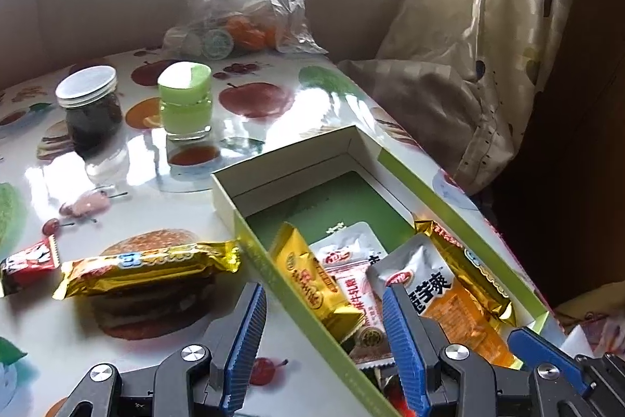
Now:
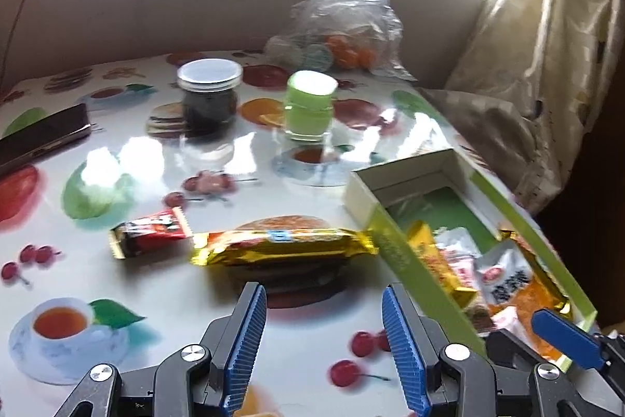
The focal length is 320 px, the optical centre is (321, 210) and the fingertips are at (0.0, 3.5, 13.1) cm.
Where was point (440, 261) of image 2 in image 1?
[315, 275]
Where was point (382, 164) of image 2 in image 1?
[253, 157]
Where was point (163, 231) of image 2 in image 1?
[35, 264]
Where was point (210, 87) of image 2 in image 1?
[82, 100]
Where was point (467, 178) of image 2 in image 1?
[375, 159]
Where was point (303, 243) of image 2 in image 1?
[153, 266]
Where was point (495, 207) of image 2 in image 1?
[411, 192]
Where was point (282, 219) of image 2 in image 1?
[147, 236]
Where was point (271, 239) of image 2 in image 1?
[121, 265]
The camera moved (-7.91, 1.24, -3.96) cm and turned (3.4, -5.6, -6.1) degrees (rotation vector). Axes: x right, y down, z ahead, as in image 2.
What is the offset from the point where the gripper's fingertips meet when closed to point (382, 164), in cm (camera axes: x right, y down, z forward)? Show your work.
Same point in image 1: (253, 157)
Lens distortion: small
Without the rotation = (253, 157) rotated by (-3.4, 5.6, 6.1) degrees = (290, 172)
Shift in x = 290 - 382 = -92 px
Pixels from centre = 290 - 321 = -31 px
Depth = (focal length * move right - pixels from centre * move ahead) / shift = (320 * (-7.91) - (-31) * (-3.96)) / (-92) = (-2531.2 - 122.76) / (-92) = -2653.96 / (-92) = 28.8 cm
Right of the camera ~ 5.6 cm
Down from the camera ~ -4.3 cm
From the fingertips = (right, down, depth) - fingertips = (5.6, -4.3, 28.8) - (0.0, 3.5, 13.1) = (5.6, -7.8, 15.7) cm
Would closing now pinch that exact spot? no
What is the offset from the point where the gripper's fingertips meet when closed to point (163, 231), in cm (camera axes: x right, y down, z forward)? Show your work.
Same point in image 1: (35, 264)
Lens distortion: too large to triangulate
Depth ~ 22.0 cm
Right of the camera ~ -11.9 cm
Down from the camera ~ 1.6 cm
From the fingertips = (right, down, depth) - fingertips = (-11.9, 1.6, 22.0) - (0.0, 3.5, 13.1) = (-11.9, -1.9, 8.9) cm
Would closing now pinch that exact spot? no
